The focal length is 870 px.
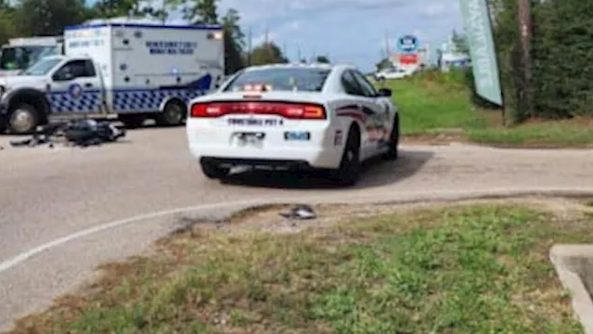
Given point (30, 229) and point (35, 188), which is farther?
point (35, 188)

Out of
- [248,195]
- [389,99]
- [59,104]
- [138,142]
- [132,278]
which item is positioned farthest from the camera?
[59,104]

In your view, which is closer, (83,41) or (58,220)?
(58,220)

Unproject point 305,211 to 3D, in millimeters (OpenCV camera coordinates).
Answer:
(86, 442, 8935)

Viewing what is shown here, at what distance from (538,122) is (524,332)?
17.7 meters

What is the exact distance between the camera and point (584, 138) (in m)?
17.4

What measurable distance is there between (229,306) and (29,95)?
1742 centimetres

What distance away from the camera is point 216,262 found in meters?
6.26

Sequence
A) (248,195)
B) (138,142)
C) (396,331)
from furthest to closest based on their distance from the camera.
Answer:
(138,142), (248,195), (396,331)

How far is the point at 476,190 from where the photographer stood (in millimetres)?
10599

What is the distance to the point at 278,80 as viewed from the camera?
11.2 metres

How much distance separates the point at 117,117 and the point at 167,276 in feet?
60.5

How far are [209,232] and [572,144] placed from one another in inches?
421

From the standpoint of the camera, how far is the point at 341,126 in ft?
35.2

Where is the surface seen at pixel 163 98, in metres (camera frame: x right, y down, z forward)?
(-3.75, -1.93, 24.46)

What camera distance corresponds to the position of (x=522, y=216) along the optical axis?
8.03m

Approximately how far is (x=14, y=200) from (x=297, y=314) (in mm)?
5935

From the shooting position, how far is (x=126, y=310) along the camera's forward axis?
4.99 m

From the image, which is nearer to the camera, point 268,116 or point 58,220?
point 58,220

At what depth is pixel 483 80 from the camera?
21650mm

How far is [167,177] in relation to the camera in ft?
39.6

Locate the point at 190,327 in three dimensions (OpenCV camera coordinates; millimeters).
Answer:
(-571, 863, 4722)

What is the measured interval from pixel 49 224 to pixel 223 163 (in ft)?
10.1
